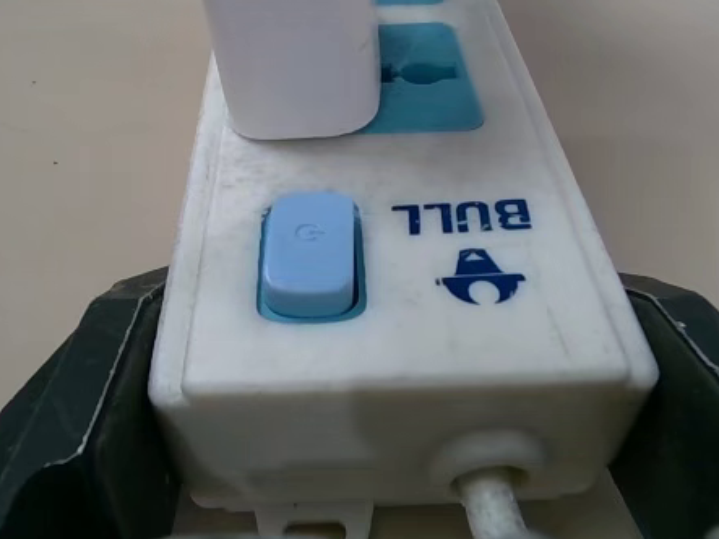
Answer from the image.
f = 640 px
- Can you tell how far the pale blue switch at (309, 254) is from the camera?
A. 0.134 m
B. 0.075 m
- B.
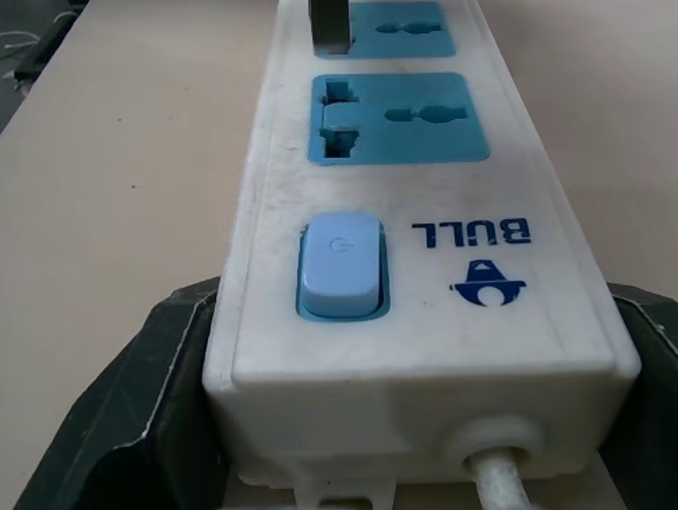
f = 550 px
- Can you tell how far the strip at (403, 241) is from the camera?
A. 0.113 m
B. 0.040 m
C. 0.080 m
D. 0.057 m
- C.
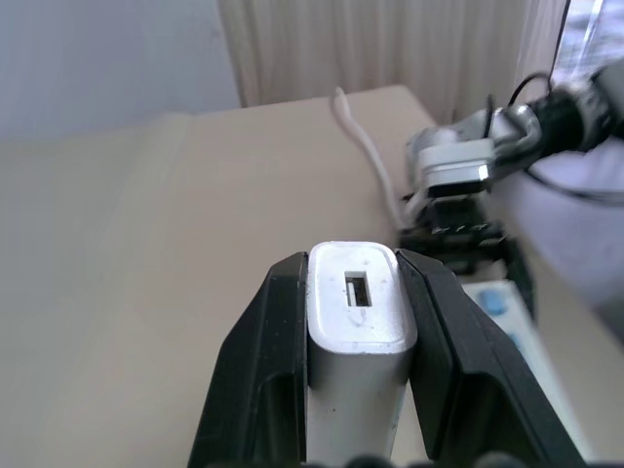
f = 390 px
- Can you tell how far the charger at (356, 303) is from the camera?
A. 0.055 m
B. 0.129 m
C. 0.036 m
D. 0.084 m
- D.
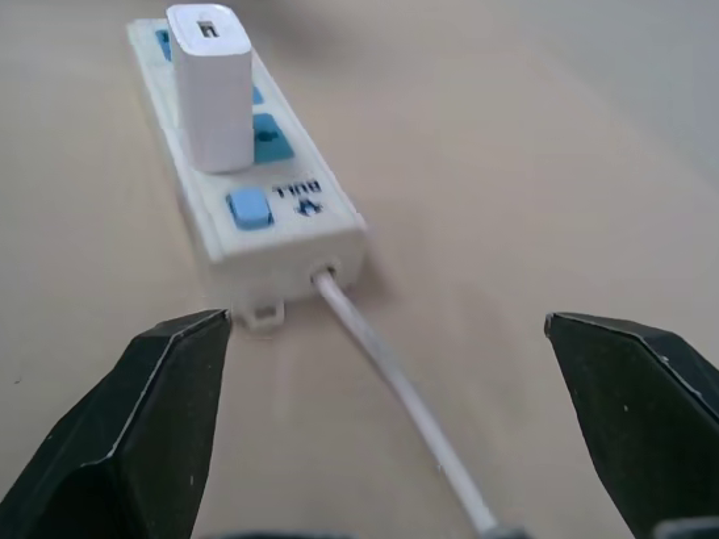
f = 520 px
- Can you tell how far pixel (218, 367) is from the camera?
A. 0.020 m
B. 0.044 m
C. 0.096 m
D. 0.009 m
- C.
